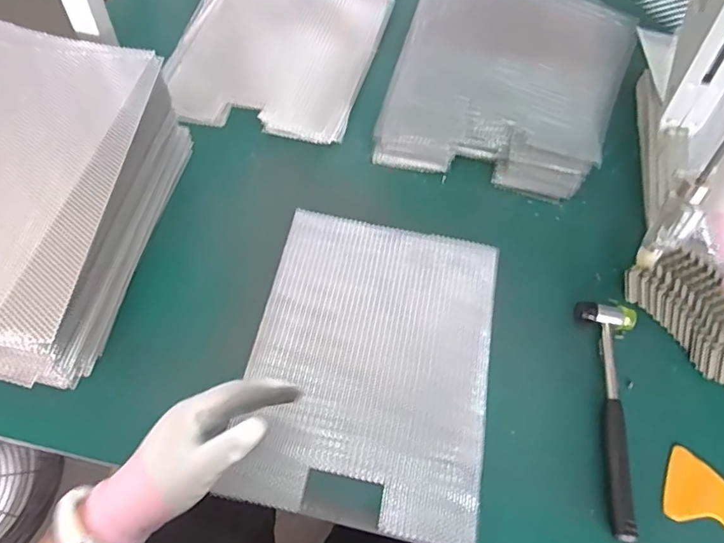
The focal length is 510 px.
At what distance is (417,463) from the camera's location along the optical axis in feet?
1.615

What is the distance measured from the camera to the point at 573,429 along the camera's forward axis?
528 mm

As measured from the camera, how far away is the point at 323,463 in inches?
19.03

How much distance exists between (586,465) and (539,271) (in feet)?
0.731

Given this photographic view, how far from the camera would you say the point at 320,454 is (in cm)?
48.7

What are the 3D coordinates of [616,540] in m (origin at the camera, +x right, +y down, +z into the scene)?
(0.236, 0.250, 0.472)

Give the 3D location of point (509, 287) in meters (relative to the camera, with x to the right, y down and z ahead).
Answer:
(0.174, 0.020, 0.610)

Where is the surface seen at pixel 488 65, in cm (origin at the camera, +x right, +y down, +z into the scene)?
(17.1, -27.8, 70.9)

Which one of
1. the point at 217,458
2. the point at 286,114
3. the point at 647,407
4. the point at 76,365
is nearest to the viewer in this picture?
the point at 217,458

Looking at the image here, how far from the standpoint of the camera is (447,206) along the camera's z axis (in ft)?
2.144

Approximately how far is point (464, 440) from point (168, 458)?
0.285 meters

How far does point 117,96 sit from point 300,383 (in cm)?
34.8

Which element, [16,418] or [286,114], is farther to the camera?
[286,114]

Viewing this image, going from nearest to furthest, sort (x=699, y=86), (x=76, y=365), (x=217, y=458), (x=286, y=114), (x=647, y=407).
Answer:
1. (x=699, y=86)
2. (x=217, y=458)
3. (x=76, y=365)
4. (x=647, y=407)
5. (x=286, y=114)

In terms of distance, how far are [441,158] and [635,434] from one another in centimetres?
38.3

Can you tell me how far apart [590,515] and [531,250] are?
11.71 inches

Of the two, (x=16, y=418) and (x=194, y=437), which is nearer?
(x=194, y=437)

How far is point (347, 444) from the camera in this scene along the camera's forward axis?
1.624 feet

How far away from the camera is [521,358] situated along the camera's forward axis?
56.9 centimetres

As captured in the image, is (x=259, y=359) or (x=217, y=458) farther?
(x=259, y=359)

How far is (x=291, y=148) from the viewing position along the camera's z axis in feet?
2.226

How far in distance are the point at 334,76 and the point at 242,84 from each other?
12.9 centimetres

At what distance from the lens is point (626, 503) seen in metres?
0.489
